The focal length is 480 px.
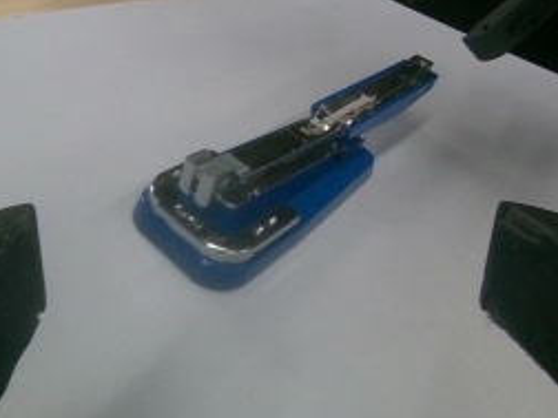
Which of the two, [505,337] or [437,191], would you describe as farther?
[437,191]

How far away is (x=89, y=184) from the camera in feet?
0.665

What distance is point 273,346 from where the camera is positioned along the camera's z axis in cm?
17.4

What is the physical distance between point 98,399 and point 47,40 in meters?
0.234

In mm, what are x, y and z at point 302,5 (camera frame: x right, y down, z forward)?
(21, -195, 460)

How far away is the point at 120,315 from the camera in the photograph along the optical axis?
0.535ft

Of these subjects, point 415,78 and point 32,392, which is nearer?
point 32,392

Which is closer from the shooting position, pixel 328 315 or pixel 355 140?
pixel 328 315

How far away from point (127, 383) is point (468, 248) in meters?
0.178

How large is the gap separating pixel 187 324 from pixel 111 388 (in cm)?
3.5

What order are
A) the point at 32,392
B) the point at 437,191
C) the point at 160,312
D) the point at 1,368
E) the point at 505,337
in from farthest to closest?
1. the point at 437,191
2. the point at 505,337
3. the point at 160,312
4. the point at 32,392
5. the point at 1,368

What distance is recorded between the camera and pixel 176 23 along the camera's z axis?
35.2 cm

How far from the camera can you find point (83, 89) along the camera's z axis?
25.4 centimetres

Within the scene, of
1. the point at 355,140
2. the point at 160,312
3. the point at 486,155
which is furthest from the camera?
the point at 486,155

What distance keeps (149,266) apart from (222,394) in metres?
0.056

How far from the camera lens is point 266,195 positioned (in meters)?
0.200

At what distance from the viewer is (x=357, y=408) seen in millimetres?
168

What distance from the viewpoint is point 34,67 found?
25.6 centimetres

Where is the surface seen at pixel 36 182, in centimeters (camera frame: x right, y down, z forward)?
(-10.4, -1.1, 19.4)

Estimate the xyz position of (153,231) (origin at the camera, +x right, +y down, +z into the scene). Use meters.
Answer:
(-0.050, 0.009, 0.188)

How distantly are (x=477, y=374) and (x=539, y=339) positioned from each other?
0.118m

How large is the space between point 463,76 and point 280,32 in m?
0.163

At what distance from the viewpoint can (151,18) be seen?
34.6cm
